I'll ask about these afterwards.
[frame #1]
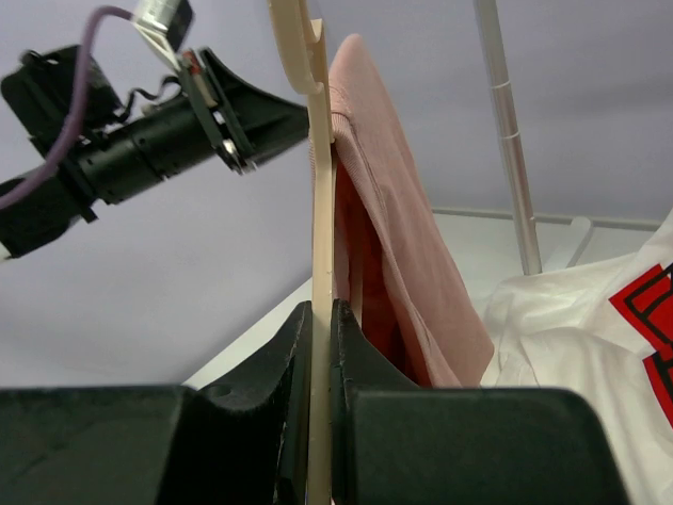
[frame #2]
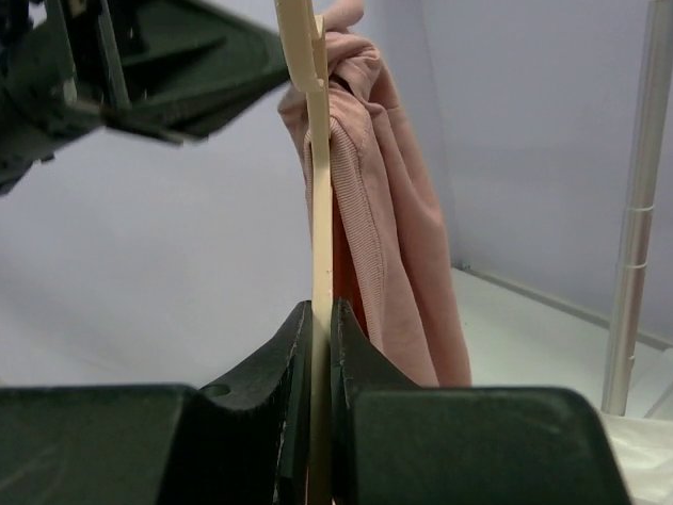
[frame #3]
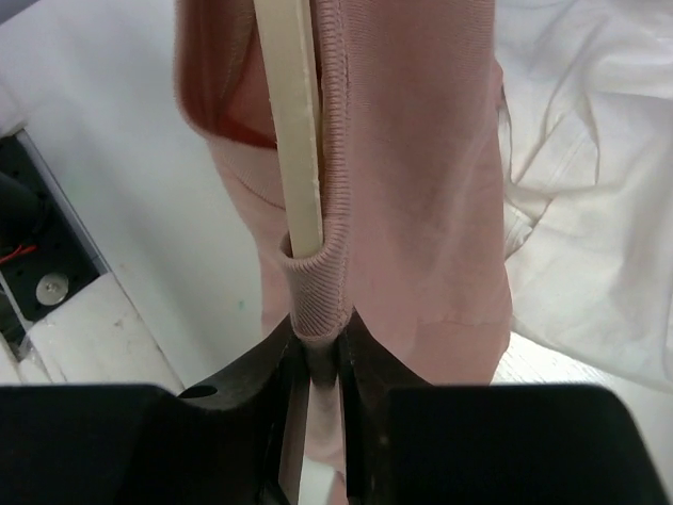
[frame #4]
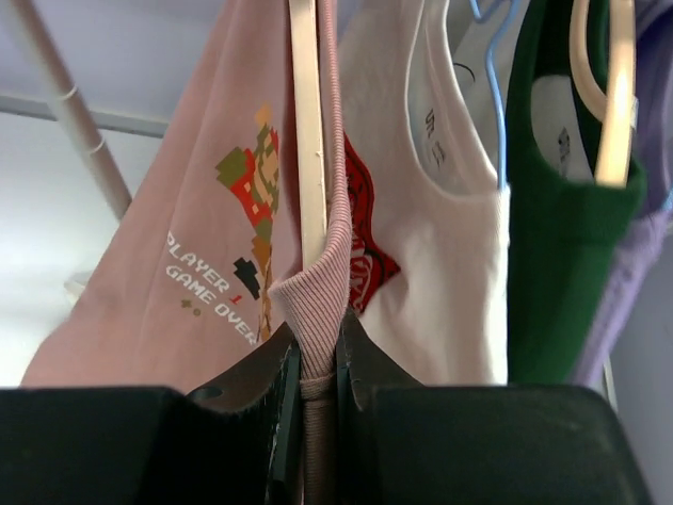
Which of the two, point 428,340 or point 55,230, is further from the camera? point 55,230
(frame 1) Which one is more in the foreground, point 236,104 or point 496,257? point 236,104
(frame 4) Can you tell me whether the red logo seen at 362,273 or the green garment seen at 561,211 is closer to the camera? the green garment
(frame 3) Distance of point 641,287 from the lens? 30.1 cm
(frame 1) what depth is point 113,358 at 74.7 cm
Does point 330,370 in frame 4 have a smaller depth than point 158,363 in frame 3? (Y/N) Y
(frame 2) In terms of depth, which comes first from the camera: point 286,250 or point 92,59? point 92,59
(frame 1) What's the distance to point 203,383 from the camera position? 78.1 cm
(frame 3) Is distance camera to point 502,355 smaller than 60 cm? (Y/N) Y
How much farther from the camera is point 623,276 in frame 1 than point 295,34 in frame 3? 40.7 cm
